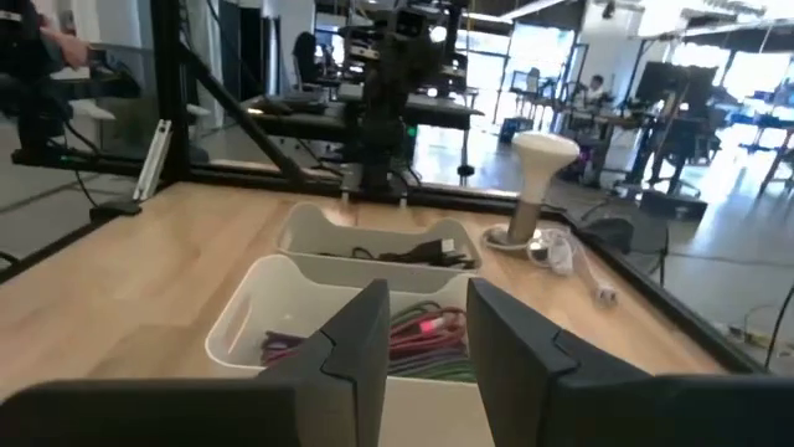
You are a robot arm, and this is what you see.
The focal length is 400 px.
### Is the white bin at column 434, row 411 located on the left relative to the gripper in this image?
no

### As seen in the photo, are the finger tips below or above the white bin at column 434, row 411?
above

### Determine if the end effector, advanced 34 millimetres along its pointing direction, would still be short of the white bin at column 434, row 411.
yes

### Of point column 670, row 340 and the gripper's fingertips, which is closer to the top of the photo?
the gripper's fingertips

